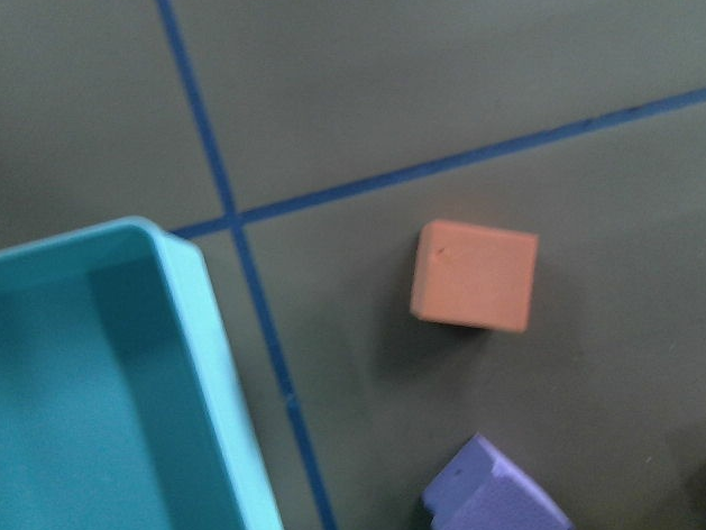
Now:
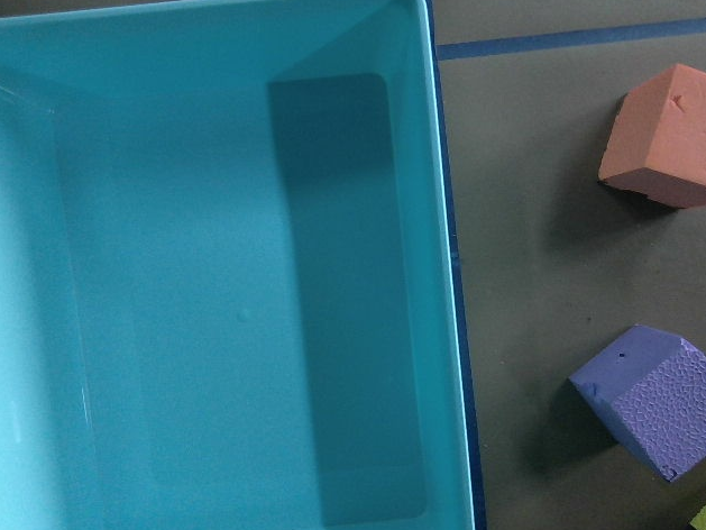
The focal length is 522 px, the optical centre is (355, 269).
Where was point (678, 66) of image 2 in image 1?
[440, 219]
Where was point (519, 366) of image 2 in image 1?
[372, 490]
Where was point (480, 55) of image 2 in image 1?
[285, 213]
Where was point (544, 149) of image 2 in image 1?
[360, 288]
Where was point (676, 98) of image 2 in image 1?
[440, 251]
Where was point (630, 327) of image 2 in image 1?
[470, 437]
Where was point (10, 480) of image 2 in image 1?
out of view
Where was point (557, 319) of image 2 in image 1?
[400, 441]
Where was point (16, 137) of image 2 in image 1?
out of view
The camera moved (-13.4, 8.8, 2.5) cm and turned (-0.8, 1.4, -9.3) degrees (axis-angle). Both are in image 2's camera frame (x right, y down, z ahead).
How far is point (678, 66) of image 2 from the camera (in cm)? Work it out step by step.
Same point in image 1: (440, 219)
Lens distortion: small
With the camera's turn undone = (440, 219) rotated by (0.8, -1.4, 9.3) degrees = (435, 225)
Shift in x = 435 - 678 = -243 px
Pixels from centre = 435 - 355 = 80 px
Depth = (focal length × move right - pixels from centre × move ahead) / shift = (522 × (-13.4) - 80 × 2.5) / (-243) = (-6994.8 - 200) / (-243) = -7194.8 / (-243) = 29.6 cm
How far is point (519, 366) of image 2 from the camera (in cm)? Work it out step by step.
Same point in image 1: (372, 490)
Lens distortion: small
With the camera's turn undone = (372, 490) rotated by (0.8, -1.4, 9.3) degrees = (324, 480)
Shift in x = 324 - 519 = -195 px
Pixels from centre = 324 - 355 = -31 px
Depth = (focal length × move right - pixels from centre × move ahead) / shift = (522 × (-13.4) - (-31) × 2.5) / (-195) = (-6994.8 - (-77.5)) / (-195) = -6917.3 / (-195) = 35.5 cm
